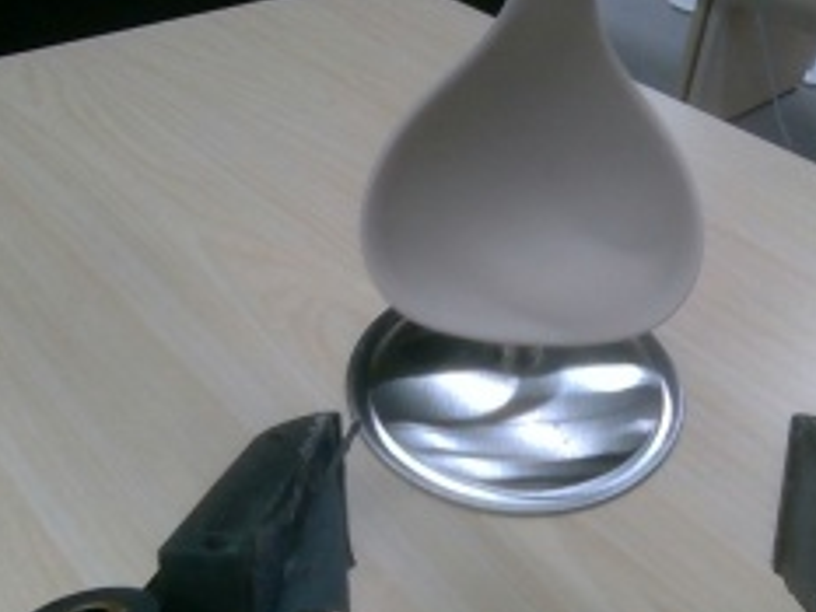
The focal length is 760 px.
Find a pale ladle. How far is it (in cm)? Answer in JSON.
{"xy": [534, 211], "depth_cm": 19.3}
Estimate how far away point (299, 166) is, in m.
0.461
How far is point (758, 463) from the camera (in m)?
0.319
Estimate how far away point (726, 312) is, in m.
0.389
